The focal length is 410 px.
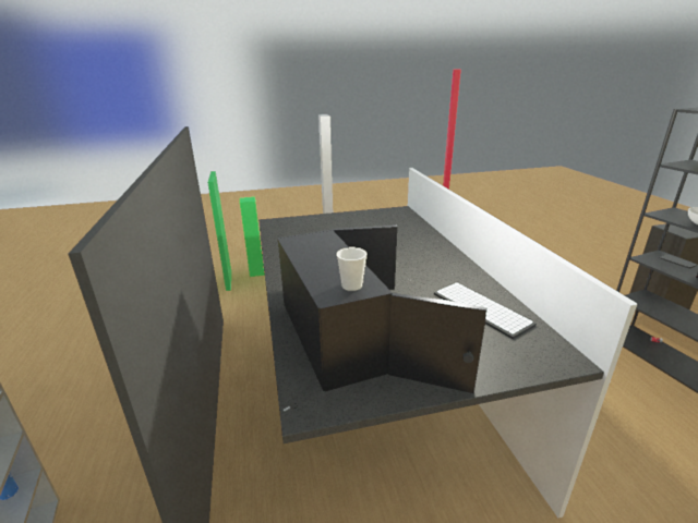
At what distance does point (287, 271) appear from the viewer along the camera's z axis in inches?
53.36

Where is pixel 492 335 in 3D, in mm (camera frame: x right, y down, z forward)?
(480, 247, 1361)

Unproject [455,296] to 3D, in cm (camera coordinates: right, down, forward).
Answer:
(40.6, 13.5, 155.2)

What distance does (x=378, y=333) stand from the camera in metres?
1.120

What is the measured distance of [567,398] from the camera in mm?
1360

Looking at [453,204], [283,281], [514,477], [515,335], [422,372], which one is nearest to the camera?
[422,372]

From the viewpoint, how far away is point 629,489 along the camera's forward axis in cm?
157.5

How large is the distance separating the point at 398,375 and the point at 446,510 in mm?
719

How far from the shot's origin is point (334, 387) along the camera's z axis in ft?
3.746

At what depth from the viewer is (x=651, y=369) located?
2.179 metres

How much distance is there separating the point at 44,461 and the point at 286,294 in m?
1.322

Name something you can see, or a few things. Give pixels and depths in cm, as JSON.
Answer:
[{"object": "keyboard", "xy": [496, 312], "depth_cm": 145.4}, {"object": "cup", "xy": [351, 267], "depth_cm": 105.3}]

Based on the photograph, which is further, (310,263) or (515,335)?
(515,335)

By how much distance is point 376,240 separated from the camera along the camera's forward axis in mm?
1533

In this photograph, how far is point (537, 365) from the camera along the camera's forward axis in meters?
1.222

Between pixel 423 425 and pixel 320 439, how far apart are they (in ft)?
1.566

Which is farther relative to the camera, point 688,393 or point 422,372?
point 688,393

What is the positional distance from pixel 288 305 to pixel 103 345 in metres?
0.721
